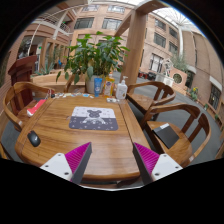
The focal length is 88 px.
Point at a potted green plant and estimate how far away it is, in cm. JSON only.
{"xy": [93, 55], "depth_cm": 91.3}
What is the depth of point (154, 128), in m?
0.736
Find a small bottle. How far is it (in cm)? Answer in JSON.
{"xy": [121, 91], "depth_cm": 72.0}
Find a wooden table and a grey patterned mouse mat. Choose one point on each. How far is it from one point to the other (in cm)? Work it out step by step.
Wooden table: pixel (95, 145), depth ≈ 33.3 cm
Grey patterned mouse mat: pixel (94, 119), depth ≈ 46.9 cm
Offset across the image ≈ 9.9 cm
Depth offset = 46.9 - 33.3 = 13.6 cm
Total distance = √(offset across the image² + depth offset²) = √(9.9² + 13.6²) = 16.8 cm
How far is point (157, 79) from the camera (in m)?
5.164
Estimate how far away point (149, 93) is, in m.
3.360
